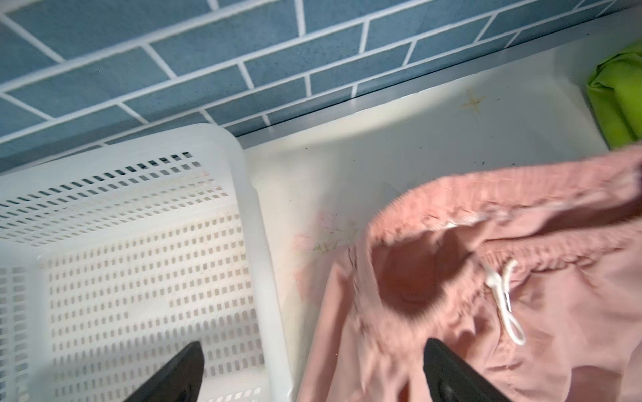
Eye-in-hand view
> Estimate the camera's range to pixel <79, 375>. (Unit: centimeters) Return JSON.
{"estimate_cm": 26.8}
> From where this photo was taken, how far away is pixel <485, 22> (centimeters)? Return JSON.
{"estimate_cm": 25.0}
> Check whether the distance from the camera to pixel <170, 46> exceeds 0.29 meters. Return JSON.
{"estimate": false}
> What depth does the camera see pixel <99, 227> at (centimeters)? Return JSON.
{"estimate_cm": 26.8}
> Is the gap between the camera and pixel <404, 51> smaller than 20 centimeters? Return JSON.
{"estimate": false}
